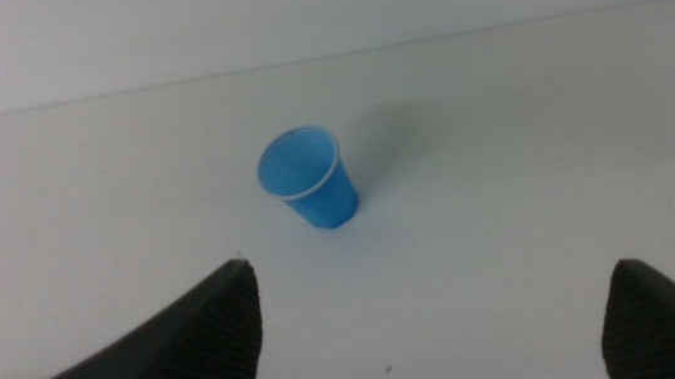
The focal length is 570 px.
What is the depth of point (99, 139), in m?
0.682
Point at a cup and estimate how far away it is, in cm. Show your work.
Position in the image: (302, 172)
Opposite edges: (287, 132), (322, 227)
Size in the image = sqrt((322 - 287)^2 + (227 - 132)^2) = 101 px
Actual size ≈ 8.7 cm
Distance from the camera = focal length * actual size / size in the image = 570 * 8.7 / 101 = 49.1 cm
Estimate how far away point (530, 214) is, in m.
0.456
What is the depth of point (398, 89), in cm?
58.4
